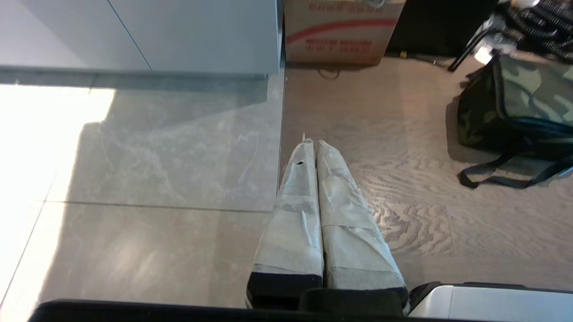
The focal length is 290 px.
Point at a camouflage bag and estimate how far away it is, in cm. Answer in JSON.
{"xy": [516, 99], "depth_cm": 65.7}
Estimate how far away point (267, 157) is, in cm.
78.5
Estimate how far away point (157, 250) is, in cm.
68.4
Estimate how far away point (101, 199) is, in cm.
73.6
